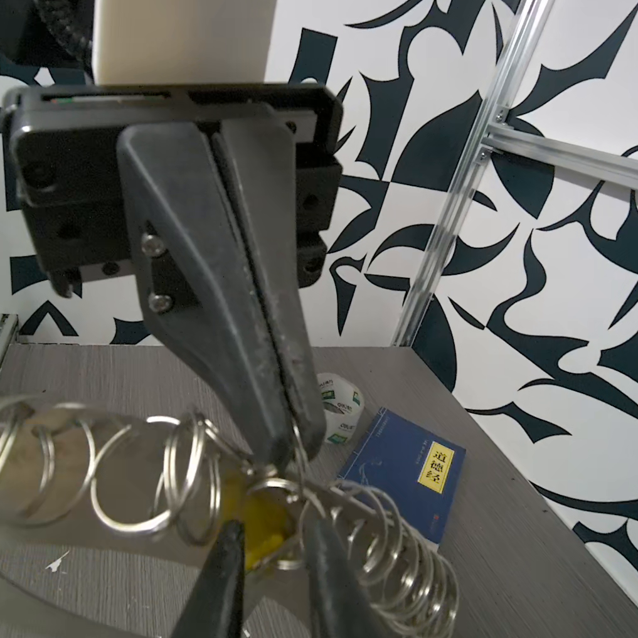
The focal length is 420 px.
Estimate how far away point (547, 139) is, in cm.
62.4
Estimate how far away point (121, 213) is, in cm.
12.9
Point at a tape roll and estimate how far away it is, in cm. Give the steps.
Pixel: (342, 396)
Endpoints: (338, 375), (347, 439)
Span in the image = sqrt((347 - 338)^2 + (439 - 375)^2) = 65 px
Physical span ≈ 9.4 cm
Distance = focal length * physical span / span in the image = 420 * 9.4 / 65 = 60.7 cm
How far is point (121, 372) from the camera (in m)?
0.607
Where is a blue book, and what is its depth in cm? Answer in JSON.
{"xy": [404, 459], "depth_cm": 56.6}
